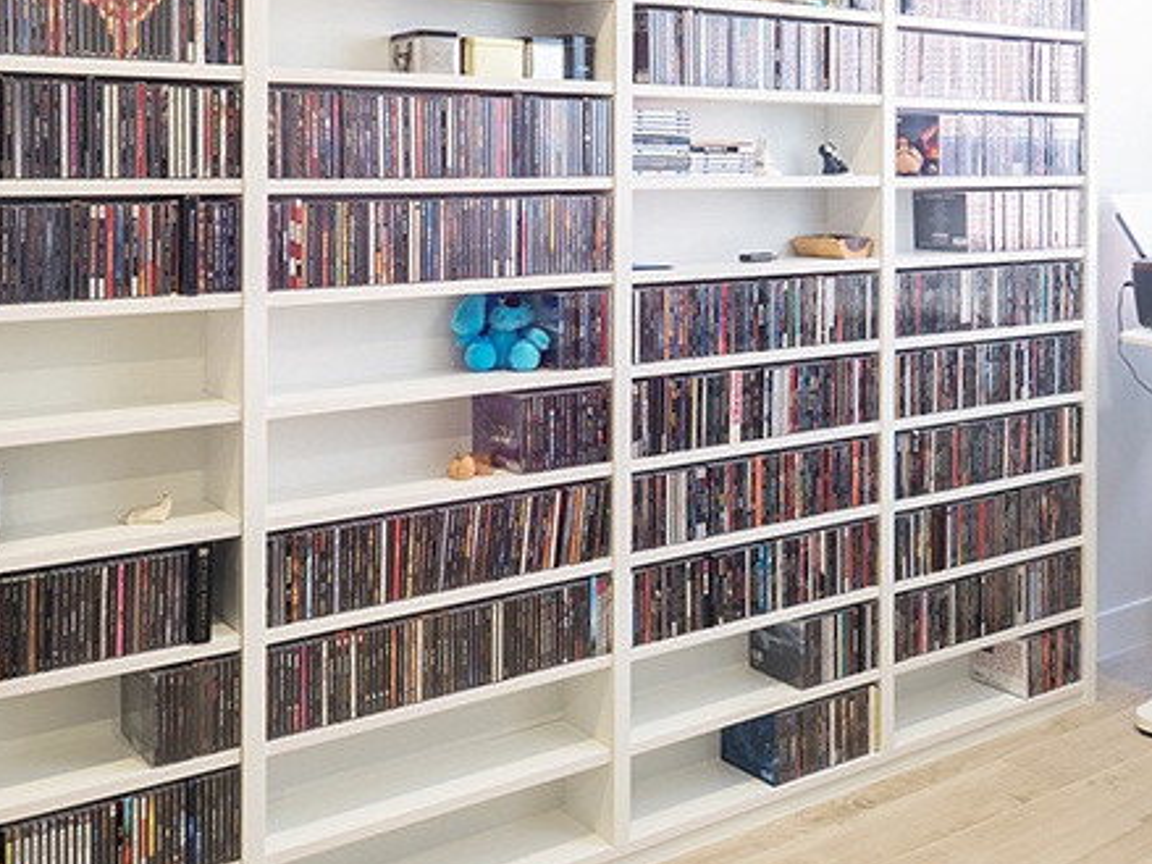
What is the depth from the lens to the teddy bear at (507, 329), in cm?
211.3
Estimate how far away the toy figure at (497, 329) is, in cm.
211.3
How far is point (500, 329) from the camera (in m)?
2.06
